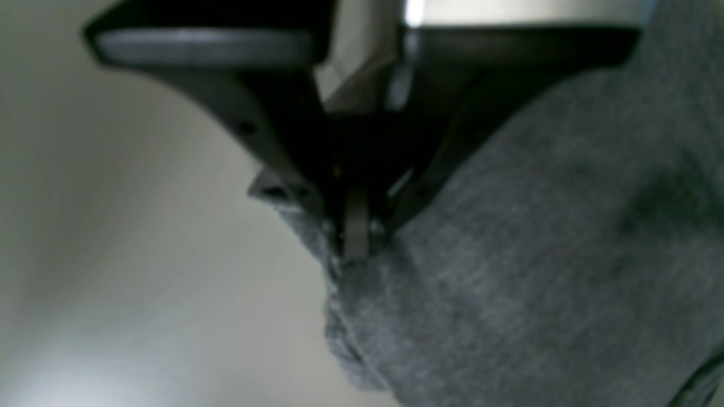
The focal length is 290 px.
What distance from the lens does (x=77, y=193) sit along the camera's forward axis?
10.5 cm

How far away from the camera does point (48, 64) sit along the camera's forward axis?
9.9cm

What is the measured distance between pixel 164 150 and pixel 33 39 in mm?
58

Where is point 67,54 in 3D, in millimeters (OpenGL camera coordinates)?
(-101, 51, -101)

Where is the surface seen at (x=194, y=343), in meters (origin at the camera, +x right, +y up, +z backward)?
(-0.064, -0.054, -0.116)

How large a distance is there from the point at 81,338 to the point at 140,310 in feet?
0.076

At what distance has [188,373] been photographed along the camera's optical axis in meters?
0.116

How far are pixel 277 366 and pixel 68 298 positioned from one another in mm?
79

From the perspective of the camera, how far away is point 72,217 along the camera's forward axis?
10.5 centimetres

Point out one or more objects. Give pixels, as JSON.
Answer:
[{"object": "grey cloth", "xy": [509, 272]}]

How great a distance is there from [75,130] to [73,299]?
6.0 centimetres

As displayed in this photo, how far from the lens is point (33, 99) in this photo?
0.324 ft

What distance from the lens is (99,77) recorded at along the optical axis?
104 mm

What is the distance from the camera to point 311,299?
0.123 metres

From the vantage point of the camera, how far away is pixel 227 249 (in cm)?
11.5
